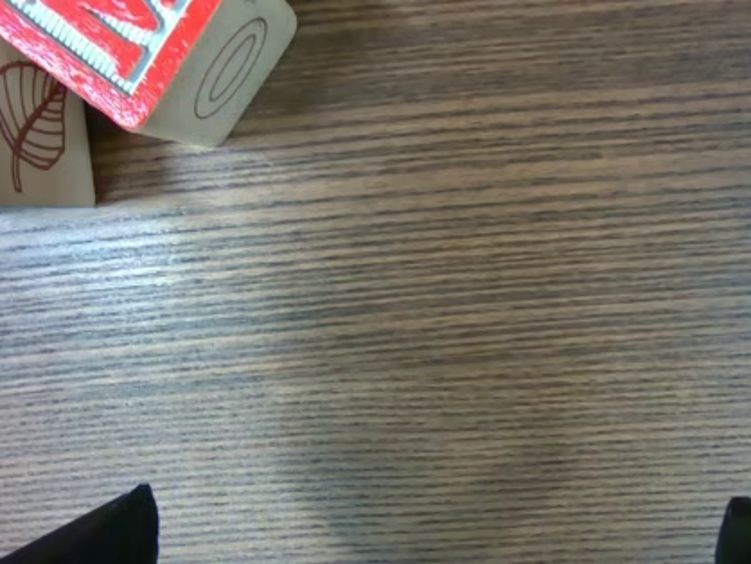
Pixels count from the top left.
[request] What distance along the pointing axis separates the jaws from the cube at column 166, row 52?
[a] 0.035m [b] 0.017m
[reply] [b]
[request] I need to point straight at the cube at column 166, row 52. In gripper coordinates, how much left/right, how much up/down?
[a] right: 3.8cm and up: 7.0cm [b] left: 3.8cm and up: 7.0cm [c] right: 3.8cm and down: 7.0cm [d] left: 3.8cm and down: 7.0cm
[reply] [b]
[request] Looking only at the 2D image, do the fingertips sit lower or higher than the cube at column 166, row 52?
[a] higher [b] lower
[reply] [b]
